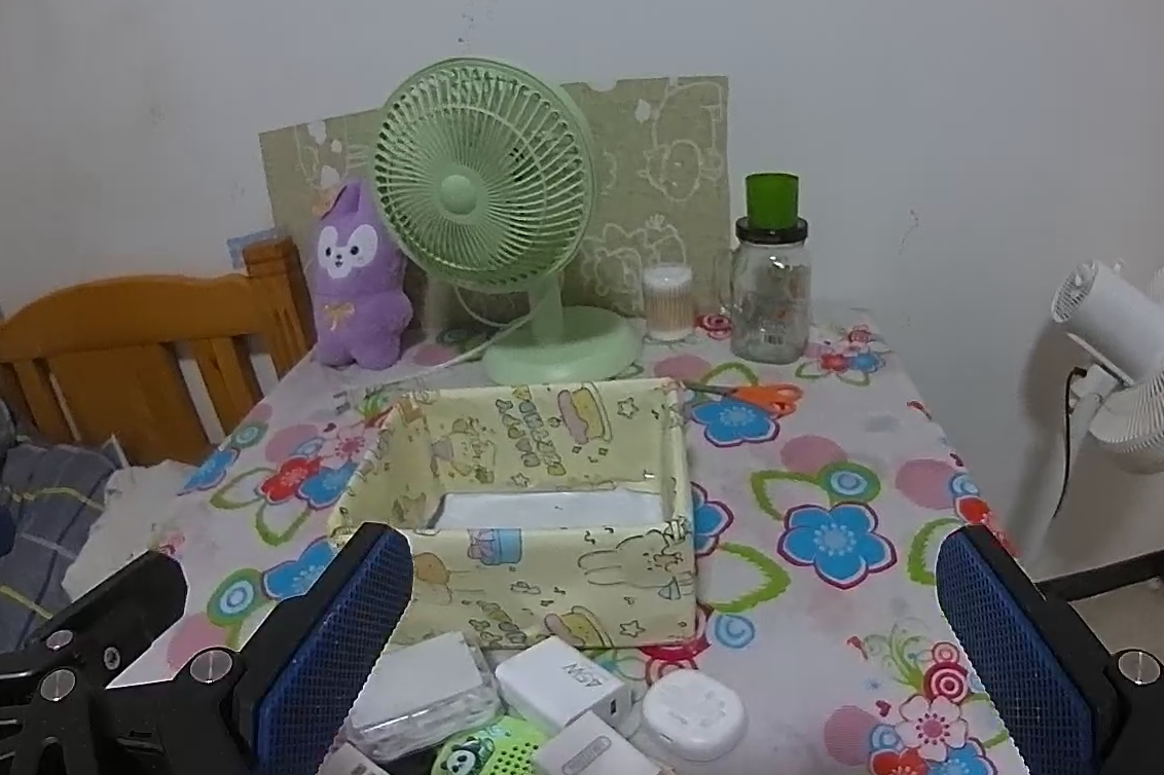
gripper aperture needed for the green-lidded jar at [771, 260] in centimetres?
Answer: ~8 cm
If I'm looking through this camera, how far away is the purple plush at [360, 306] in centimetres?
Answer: ~66 cm
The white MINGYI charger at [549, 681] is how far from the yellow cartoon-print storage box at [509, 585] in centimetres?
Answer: ~6 cm
